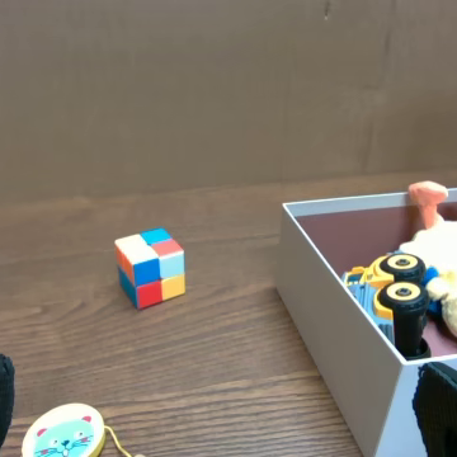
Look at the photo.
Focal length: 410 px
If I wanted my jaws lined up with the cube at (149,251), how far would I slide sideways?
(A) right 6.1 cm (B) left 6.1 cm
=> (B) left 6.1 cm
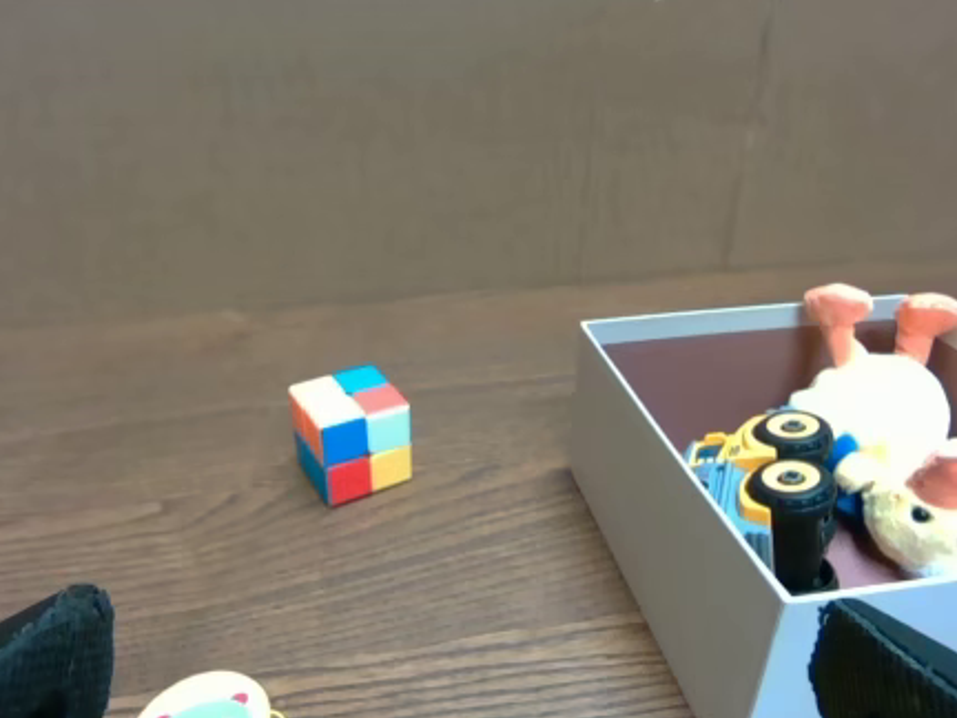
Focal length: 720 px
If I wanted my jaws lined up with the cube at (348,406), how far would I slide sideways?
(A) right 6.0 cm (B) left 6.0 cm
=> (B) left 6.0 cm
